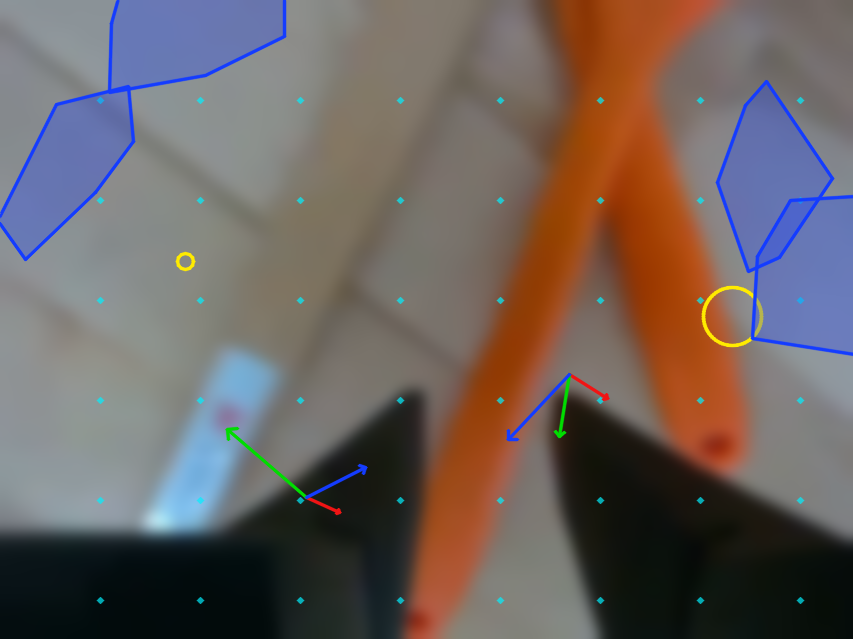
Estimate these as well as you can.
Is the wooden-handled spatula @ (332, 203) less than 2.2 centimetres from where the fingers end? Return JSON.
{"estimate": false}
